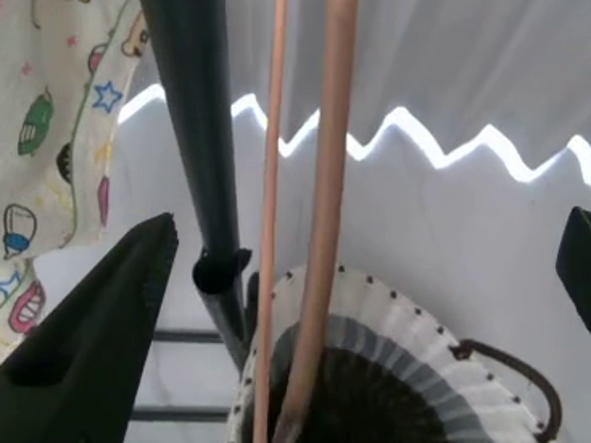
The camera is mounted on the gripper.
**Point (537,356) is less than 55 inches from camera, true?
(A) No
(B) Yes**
B

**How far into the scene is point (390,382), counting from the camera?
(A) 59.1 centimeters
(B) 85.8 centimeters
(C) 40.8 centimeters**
B

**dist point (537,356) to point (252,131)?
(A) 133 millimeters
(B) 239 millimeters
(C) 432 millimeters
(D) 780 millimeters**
D

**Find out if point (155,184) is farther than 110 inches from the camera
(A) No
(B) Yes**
A

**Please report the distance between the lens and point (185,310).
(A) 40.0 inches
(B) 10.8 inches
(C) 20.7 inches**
A

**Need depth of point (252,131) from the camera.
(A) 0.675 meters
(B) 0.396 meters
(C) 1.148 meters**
C

